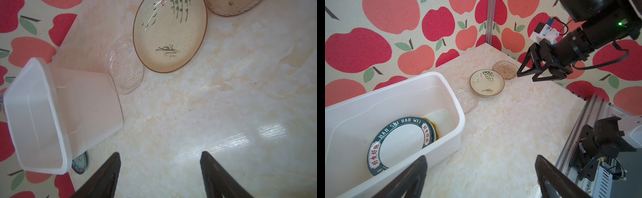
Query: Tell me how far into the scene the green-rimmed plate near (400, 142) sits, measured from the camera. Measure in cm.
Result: 36.8 cm
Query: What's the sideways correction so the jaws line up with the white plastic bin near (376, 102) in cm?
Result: left by 31.0 cm
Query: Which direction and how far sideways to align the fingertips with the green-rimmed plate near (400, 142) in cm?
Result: left by 26.5 cm
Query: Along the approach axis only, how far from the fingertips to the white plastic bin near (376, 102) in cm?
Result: 23.1 cm
